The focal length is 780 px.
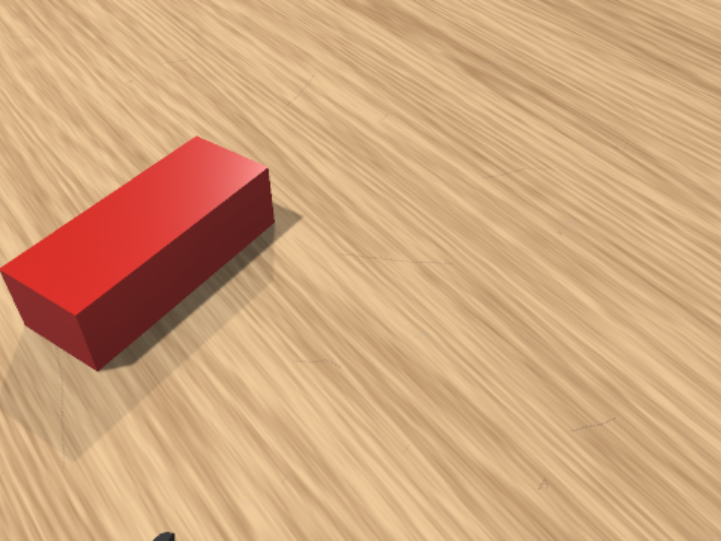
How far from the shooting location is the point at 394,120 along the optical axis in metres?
0.303

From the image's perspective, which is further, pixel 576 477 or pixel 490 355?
pixel 490 355

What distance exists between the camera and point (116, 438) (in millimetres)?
200

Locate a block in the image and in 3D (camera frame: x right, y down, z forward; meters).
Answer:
[140, 250], at (-0.060, -0.006, 0.217)

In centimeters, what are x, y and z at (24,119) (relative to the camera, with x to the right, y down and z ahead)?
(-12.9, -5.8, 30.6)

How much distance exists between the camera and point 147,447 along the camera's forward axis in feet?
0.650

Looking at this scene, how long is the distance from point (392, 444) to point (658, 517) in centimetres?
6.6

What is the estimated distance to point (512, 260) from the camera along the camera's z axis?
0.245 m

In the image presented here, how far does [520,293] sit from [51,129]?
0.188 m

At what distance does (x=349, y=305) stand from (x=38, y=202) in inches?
4.61

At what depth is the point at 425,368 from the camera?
215 mm

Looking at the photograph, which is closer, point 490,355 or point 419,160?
point 490,355

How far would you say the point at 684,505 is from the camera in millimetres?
183

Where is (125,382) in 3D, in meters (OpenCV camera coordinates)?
(-0.063, 0.030, 0.213)

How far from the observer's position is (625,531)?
179mm

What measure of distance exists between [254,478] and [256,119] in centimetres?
15.8

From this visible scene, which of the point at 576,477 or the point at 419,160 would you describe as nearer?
the point at 576,477

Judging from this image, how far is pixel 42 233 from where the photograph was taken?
0.257 meters
